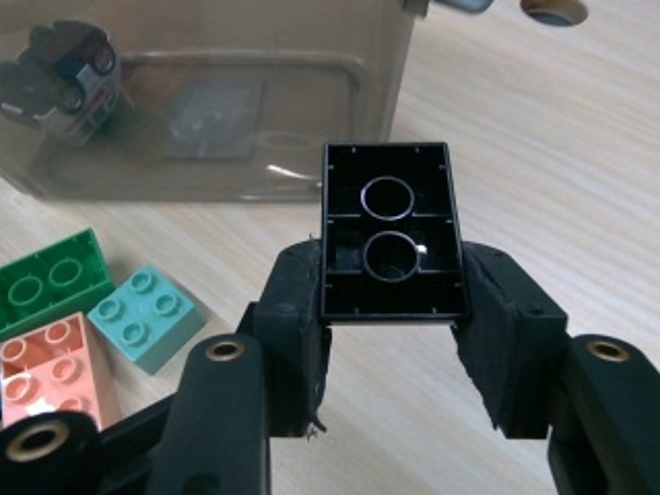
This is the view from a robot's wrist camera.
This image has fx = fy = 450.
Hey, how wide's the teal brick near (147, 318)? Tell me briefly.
To grasp the teal brick near (147, 318), the gripper must open about 1.4 inches.

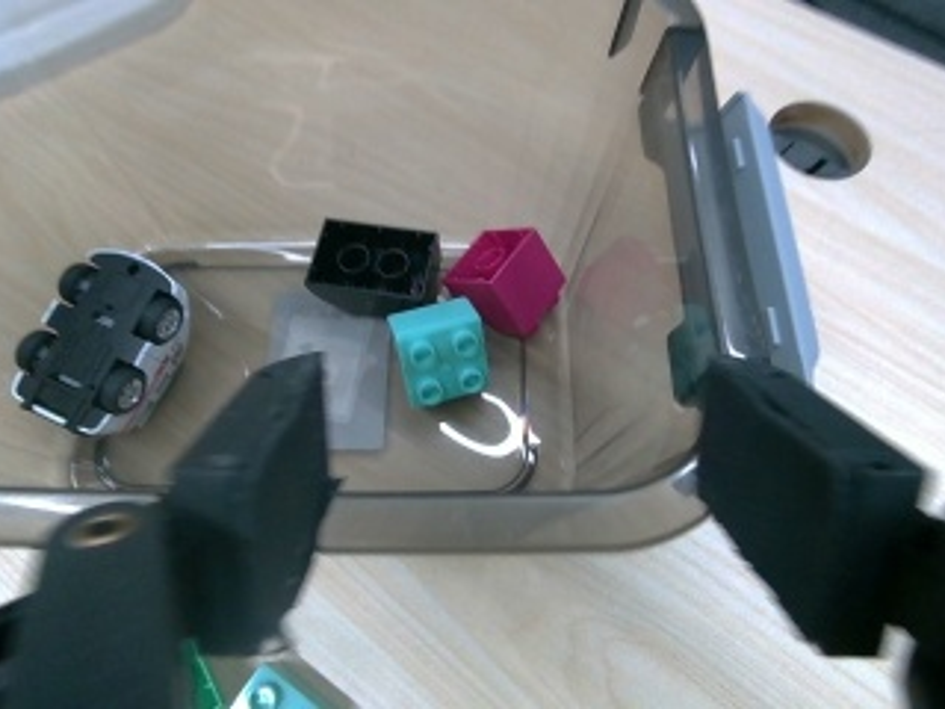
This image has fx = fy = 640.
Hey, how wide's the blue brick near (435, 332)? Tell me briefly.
To grasp the blue brick near (435, 332), the gripper must open about 1.2 inches.

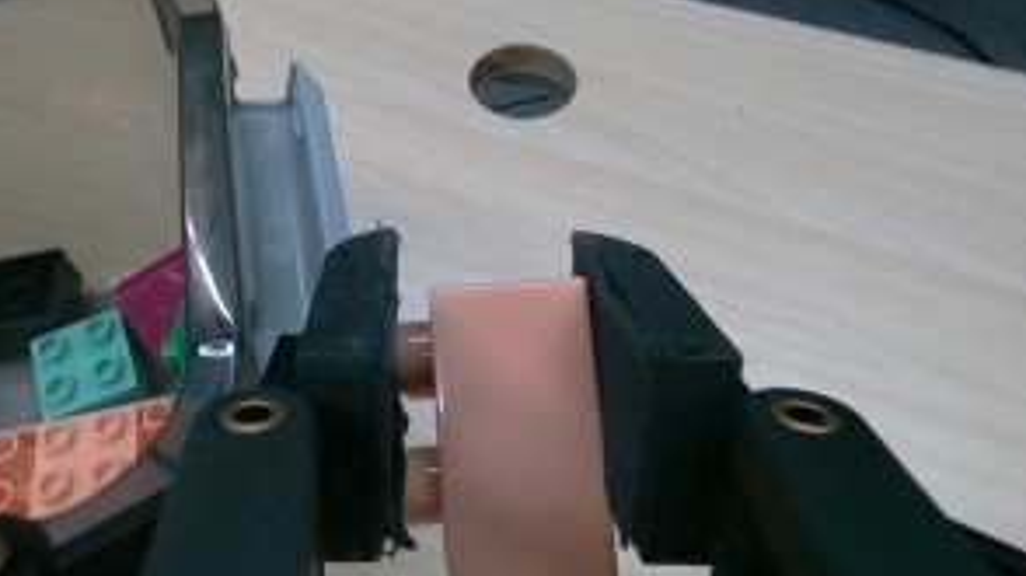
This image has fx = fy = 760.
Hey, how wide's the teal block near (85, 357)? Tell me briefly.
To grasp the teal block near (85, 357), the gripper must open about 1.2 inches.

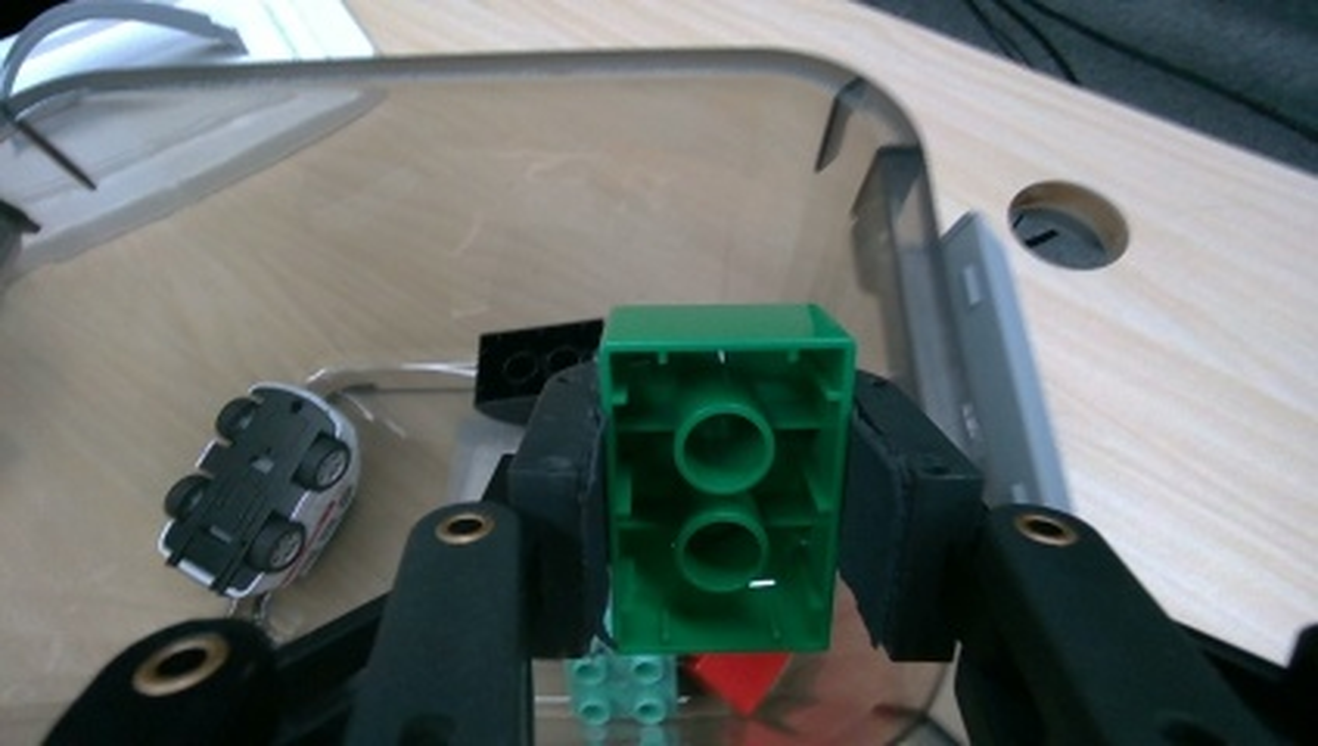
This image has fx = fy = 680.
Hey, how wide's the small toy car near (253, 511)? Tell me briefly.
To grasp the small toy car near (253, 511), the gripper must open about 1.9 inches.

